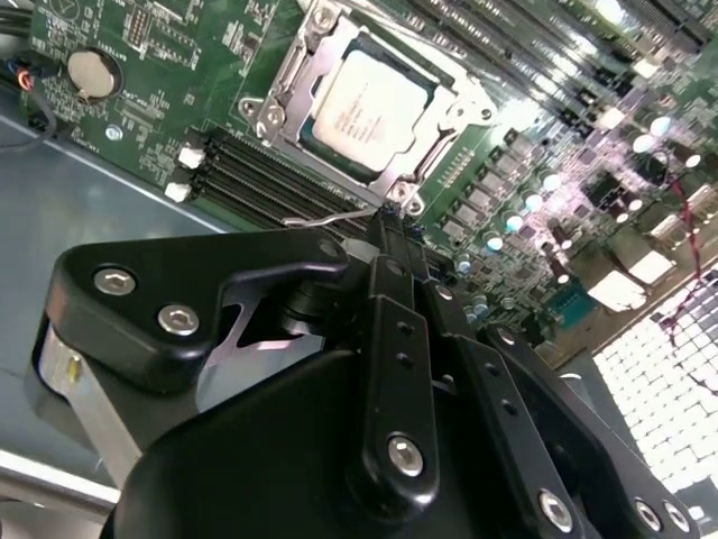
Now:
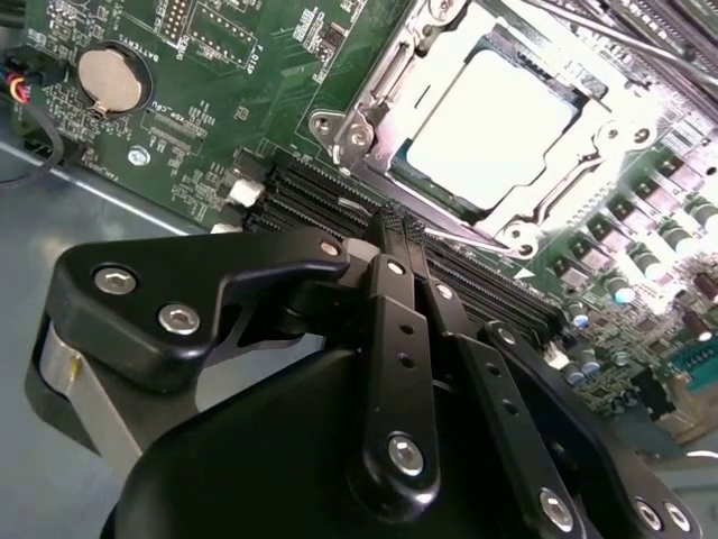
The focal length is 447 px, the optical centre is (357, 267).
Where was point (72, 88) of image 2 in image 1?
[64, 80]
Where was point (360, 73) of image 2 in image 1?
[273, 69]
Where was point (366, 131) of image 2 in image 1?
[278, 112]
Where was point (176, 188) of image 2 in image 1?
[143, 158]
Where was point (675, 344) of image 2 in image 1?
[550, 290]
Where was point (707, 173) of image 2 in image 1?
[542, 144]
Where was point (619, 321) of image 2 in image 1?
[501, 270]
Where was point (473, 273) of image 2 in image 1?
hidden
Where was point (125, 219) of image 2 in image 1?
[104, 182]
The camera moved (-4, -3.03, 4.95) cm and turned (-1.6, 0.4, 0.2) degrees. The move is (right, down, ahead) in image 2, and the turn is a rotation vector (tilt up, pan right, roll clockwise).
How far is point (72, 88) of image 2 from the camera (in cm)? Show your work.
Match in image 1: (64, 80)
Lens distortion: small
With the camera's turn undone = (64, 80) rotated by (1.6, -0.4, -0.2) degrees = (55, 65)
Parallax in y = 65 − 88 = -23 px
Pixels from centre = 65 − 267 = -202 px
Depth = (focal length × move down − pixels from centre × move ahead) ÷ parallax = (447 × (-3.03) − (-202) × 4.95) ÷ (-23) = (-1354.41 − (-999.9)) ÷ (-23) = -354.51 ÷ (-23) = 15.4 cm
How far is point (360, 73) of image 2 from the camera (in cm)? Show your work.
Match in image 1: (273, 69)
Lens distortion: small
With the camera's turn undone = (273, 69) rotated by (1.6, -0.4, -0.2) degrees = (268, 54)
Parallax in x = 268 − 360 = -92 px
Pixels from centre = 268 − 357 = -89 px
Depth = (focal length × move right − pixels from centre × move ahead) ÷ parallax = (447 × (-4) − (-89) × 4.95) ÷ (-92) = (-1788 − (-440.55)) ÷ (-92) = -1347.45 ÷ (-92) = 14.6 cm
